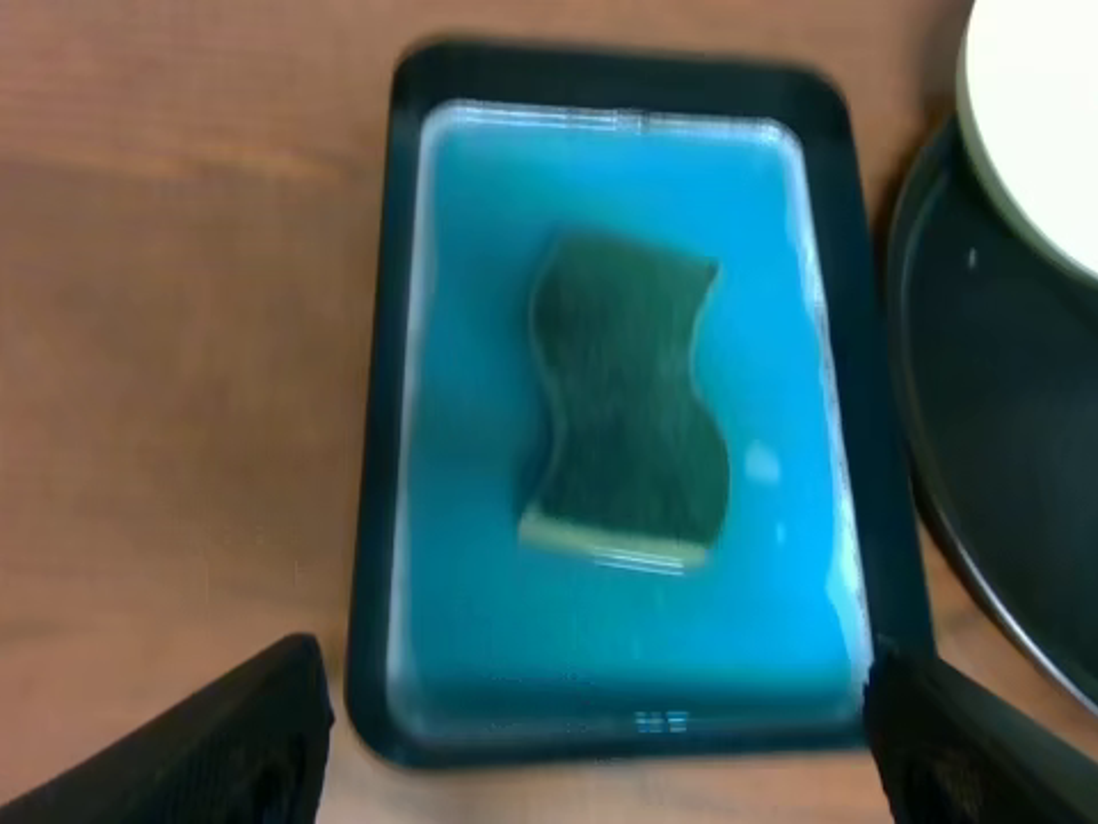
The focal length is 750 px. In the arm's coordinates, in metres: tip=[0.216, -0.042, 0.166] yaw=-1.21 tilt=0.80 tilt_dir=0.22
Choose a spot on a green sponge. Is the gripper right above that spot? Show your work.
Green sponge: at (627, 504)
Spot straight below the gripper: (527, 674)
Gap right in the image ≈ 0.030 m
Gap up in the image ≈ 0.055 m
Image right, in the arm's axes = (cos(yaw), sin(yaw)) = (cos(-1.21), sin(-1.21)) = (0.353, -0.936)
Image up, in the arm's axes = (-sin(yaw), cos(yaw)) = (0.936, 0.353)
Move = gap right · image right + gap up · image up = 0.030 · (0.353, -0.936) + 0.055 · (0.936, 0.353) = (0.062, -0.009) m
Target = tip + move = (0.216, -0.042) + (0.062, -0.009) = (0.278, -0.051) m
Distance to move = √(0.062² + (-0.009)²) = 0.063 m
Lined up (within 0.02 m)? 0.063 ≥ 0.02, so no
